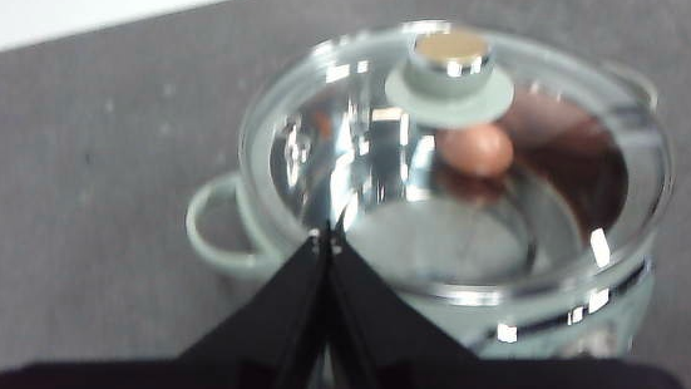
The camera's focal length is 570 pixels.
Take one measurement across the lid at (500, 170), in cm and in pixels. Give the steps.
Physical span: about 23.0 cm
Edges: (246, 116), (663, 206)
Span in the image = sqrt((663 - 246)^2 + (206 - 116)^2) = 427 px
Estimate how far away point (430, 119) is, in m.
0.29
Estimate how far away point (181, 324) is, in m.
0.41
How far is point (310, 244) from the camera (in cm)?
12.1
